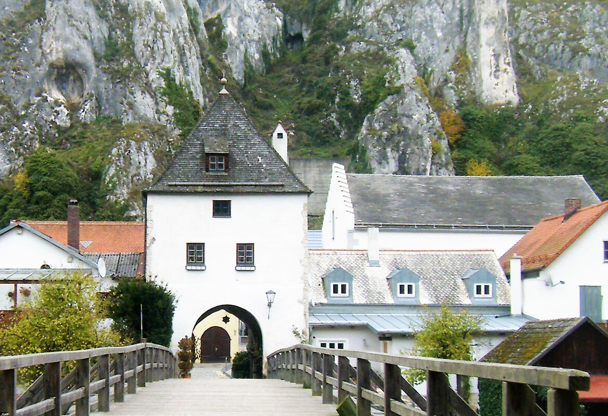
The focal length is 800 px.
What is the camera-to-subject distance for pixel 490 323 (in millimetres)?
35301

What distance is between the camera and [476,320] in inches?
1263

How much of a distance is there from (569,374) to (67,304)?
841 inches

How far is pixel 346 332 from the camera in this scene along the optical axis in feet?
113

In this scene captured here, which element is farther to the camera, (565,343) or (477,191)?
(477,191)

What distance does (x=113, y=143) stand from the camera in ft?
238

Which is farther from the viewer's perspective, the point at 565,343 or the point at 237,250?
the point at 237,250

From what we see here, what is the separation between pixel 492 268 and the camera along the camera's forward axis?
1541 inches

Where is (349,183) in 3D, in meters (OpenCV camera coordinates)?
(2.81, -1.54, 50.69)

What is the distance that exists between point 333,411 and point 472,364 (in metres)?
6.36

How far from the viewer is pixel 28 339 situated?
73.6 ft

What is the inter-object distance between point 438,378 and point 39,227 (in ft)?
139

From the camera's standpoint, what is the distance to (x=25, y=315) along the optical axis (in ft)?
80.3

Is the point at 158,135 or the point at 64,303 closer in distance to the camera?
the point at 64,303

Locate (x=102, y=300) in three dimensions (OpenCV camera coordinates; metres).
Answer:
(-6.86, 3.14, 26.82)

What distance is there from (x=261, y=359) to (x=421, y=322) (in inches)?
277

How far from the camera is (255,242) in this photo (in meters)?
32.6

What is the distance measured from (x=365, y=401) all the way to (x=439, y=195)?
42.5 m

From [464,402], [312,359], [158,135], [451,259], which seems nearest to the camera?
[464,402]

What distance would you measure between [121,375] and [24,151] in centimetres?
6658

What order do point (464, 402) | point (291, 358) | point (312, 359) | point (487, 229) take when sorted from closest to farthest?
1. point (464, 402)
2. point (312, 359)
3. point (291, 358)
4. point (487, 229)

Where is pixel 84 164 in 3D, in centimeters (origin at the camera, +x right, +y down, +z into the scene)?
(-1985, -391, 7141)

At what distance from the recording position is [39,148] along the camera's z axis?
237 ft
